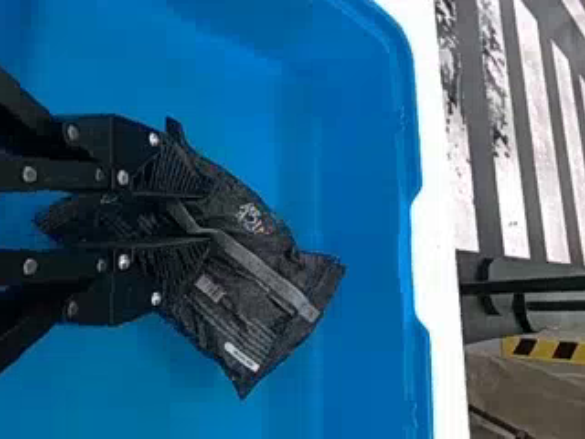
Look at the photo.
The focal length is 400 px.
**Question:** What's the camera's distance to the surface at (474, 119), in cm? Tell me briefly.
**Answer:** About 213.7 centimeters.

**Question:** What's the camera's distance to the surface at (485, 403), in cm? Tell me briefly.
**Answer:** About 110.2 centimeters.

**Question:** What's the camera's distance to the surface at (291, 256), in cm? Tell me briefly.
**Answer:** About 20.4 centimeters.

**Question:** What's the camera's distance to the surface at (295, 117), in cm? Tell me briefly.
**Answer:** About 28.2 centimeters.

